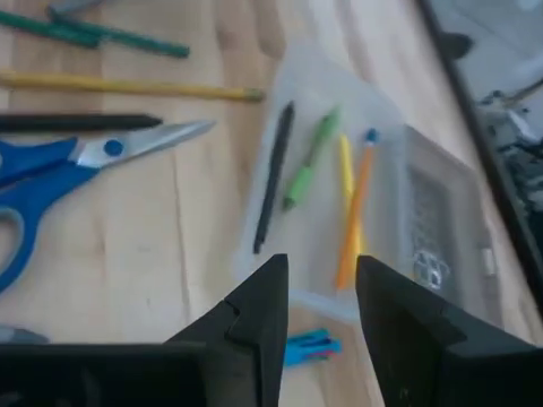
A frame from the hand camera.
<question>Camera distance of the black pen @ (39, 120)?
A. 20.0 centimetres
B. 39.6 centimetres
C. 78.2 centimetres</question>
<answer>A</answer>
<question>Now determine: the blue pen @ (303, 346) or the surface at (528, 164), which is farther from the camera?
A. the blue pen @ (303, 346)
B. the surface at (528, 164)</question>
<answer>B</answer>
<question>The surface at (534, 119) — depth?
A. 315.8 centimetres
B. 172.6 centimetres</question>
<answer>A</answer>
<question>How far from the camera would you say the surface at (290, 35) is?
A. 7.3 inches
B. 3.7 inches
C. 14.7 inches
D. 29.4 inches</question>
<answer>C</answer>
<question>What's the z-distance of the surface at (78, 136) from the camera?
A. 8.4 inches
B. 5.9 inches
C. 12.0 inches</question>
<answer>A</answer>
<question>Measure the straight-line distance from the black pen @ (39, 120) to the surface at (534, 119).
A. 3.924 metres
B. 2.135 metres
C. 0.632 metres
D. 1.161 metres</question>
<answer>A</answer>
